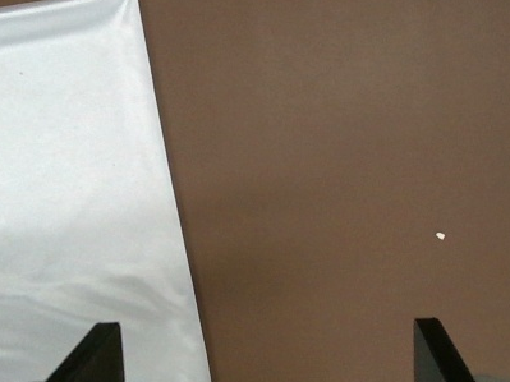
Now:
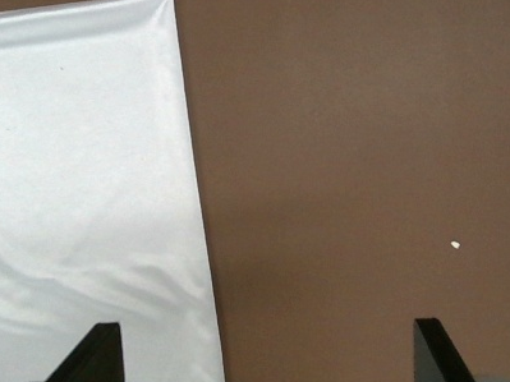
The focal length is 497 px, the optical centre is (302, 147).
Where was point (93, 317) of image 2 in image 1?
[71, 331]
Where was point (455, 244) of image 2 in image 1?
[440, 235]
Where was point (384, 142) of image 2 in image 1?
[364, 135]
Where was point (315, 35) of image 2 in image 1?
[287, 27]
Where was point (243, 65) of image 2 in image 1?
[214, 62]
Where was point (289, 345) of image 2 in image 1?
[277, 348]
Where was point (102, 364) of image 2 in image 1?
on the gripper
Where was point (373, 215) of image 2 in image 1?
[357, 210]
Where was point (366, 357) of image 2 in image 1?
[356, 354]
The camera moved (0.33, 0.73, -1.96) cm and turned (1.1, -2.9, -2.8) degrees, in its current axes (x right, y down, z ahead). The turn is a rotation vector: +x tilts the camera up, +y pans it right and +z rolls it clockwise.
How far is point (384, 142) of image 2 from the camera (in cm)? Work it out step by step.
In image 1: (364, 135)
Lens distortion: small
Corrected for the turn = (364, 135) rotated by (-1.1, 2.9, 2.8) degrees = (390, 148)
Shift in x = 390 - 384 = 6 px, too small to triangulate
Estimated depth ≈ 60.2 cm
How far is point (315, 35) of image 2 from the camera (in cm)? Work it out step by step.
In image 1: (287, 27)
Lens distortion: small
Corrected for the turn = (287, 27) rotated by (-1.1, 2.9, 2.8) degrees = (318, 37)
Shift in x = 318 - 315 = 3 px, too small to triangulate
Estimated depth ≈ 60.1 cm
